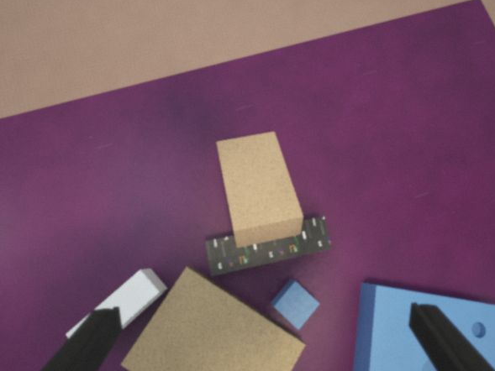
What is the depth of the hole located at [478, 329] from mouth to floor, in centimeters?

0.8

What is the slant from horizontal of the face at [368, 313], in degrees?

90

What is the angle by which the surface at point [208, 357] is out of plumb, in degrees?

90

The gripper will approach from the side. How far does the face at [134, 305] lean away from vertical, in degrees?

90

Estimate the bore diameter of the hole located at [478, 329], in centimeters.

1.5

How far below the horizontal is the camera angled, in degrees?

78

